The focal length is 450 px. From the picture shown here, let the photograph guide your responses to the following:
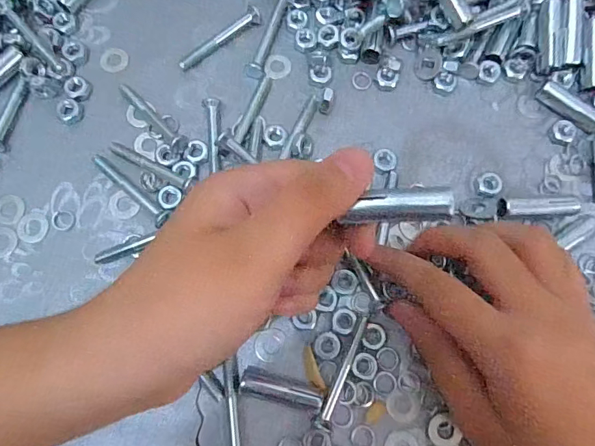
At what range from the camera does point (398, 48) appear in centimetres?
27.2

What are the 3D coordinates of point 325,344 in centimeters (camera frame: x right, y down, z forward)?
(1.4, 5.9, 22.0)

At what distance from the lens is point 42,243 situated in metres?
0.229

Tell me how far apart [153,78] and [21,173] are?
0.295 feet

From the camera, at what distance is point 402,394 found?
0.722 feet

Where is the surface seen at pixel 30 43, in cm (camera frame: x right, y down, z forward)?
(-15.4, -10.3, 25.1)

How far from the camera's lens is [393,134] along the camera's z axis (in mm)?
257

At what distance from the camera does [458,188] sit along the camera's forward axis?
0.250 metres

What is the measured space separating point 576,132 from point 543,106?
0.077 feet

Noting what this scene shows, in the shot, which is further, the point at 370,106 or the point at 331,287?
the point at 370,106

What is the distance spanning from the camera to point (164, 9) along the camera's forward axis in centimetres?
27.4

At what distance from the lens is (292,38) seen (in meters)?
0.268

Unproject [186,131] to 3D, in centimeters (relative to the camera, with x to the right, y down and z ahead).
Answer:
(-6.2, -5.1, 24.9)

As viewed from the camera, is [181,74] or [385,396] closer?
[385,396]

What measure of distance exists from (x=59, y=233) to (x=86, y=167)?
0.038m

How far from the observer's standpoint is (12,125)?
9.61 inches

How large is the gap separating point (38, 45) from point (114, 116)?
61 millimetres

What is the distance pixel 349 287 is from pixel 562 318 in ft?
0.301

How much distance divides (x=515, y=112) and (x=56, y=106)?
0.263 metres

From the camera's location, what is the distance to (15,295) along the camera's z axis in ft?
0.726

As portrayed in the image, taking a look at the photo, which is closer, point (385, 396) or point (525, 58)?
point (385, 396)
